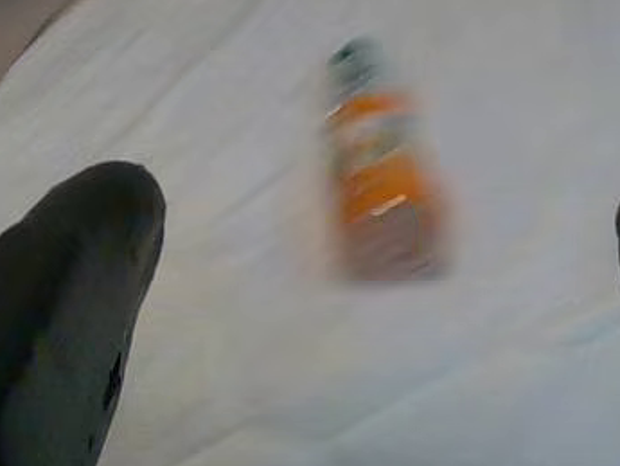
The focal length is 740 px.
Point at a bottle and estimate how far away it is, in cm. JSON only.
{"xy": [378, 170], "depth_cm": 37.6}
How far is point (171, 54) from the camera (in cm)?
57.3
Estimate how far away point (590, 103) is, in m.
0.49
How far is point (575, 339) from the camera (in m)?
0.34
